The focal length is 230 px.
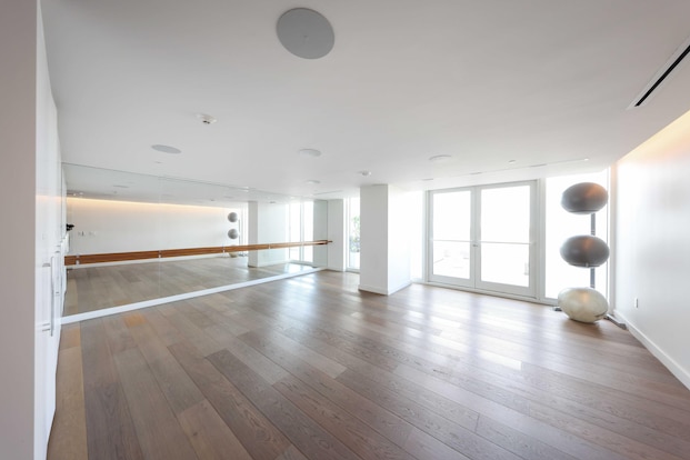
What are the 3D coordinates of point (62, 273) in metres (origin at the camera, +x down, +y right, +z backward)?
(0.65, -4.21, -3.35)

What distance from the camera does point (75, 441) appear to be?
1.61 metres

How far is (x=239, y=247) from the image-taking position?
18.9ft

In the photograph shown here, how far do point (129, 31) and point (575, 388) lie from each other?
434cm

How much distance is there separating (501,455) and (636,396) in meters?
1.68

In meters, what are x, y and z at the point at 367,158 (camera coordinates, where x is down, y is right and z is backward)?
(-1.04, 0.31, -3.27)

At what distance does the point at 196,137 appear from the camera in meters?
2.56

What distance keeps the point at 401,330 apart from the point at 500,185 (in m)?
4.09

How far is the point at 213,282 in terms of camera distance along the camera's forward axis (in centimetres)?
552

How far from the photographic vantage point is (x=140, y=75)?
151cm

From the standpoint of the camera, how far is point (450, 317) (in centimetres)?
386

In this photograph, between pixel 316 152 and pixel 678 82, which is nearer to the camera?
pixel 678 82

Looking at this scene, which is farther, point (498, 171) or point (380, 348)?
point (498, 171)

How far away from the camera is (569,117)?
2057 millimetres

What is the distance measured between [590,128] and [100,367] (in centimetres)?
570

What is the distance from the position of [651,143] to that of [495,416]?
3.90 metres

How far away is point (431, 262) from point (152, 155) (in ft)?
20.3

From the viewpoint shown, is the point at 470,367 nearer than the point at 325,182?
Yes

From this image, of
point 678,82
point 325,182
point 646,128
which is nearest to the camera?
point 678,82

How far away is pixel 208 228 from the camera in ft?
21.2

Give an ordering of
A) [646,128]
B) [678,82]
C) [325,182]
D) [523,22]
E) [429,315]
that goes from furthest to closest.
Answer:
1. [325,182]
2. [429,315]
3. [646,128]
4. [678,82]
5. [523,22]

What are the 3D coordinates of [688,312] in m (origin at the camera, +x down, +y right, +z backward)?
(0.82, 3.41, -2.27)

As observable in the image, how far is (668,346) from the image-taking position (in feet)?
8.30
